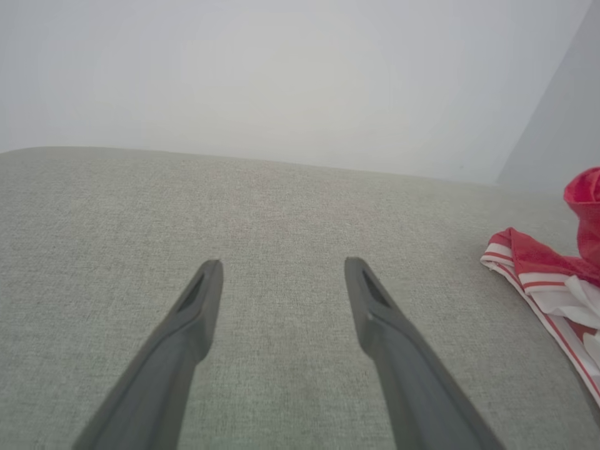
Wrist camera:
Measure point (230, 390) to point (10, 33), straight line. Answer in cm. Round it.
Best guess: 68 centimeters.
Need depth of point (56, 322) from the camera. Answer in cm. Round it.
Roughly 18 centimeters.
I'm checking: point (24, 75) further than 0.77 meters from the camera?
No.
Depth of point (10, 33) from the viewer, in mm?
Its depth is about 475 millimeters.
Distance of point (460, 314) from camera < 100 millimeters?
No.
